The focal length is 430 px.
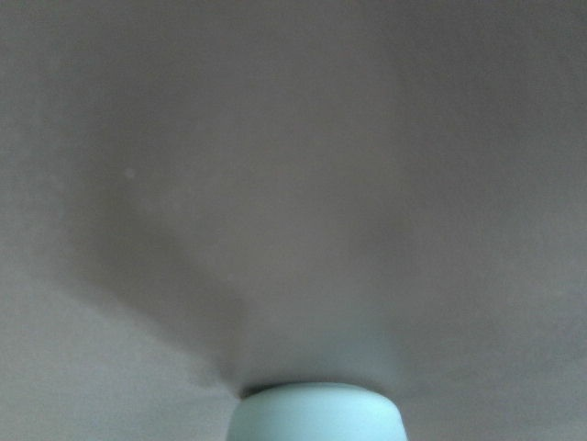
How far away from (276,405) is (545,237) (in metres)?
0.082

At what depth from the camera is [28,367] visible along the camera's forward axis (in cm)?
11.8

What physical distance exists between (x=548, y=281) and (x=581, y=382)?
0.263 feet

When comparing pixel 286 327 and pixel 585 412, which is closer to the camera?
pixel 286 327

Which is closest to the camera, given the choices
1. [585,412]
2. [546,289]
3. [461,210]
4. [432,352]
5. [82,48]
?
[82,48]

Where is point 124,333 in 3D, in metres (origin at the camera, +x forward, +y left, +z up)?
(0.099, 0.039, -0.026)

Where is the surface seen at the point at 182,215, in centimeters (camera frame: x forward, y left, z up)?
(6.3, 1.6, 0.1)

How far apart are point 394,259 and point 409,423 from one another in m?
0.131

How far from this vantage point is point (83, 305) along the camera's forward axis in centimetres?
8.7

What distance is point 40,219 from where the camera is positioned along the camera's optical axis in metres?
0.064

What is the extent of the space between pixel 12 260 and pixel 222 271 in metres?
0.036

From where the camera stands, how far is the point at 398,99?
0.153ft

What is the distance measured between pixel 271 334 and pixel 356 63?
7.1cm

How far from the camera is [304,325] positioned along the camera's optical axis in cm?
9.6

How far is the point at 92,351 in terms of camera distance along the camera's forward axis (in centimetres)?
10.9

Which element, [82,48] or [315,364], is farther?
[315,364]

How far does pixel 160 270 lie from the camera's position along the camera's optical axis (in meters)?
0.076

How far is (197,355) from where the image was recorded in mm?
109

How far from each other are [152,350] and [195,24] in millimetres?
90

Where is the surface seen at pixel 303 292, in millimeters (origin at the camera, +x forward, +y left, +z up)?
(83, -2, -14)

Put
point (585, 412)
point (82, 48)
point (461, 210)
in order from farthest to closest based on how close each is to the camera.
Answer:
1. point (585, 412)
2. point (461, 210)
3. point (82, 48)

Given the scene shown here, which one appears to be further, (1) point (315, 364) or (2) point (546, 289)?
(1) point (315, 364)

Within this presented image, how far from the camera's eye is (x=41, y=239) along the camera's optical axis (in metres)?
0.068
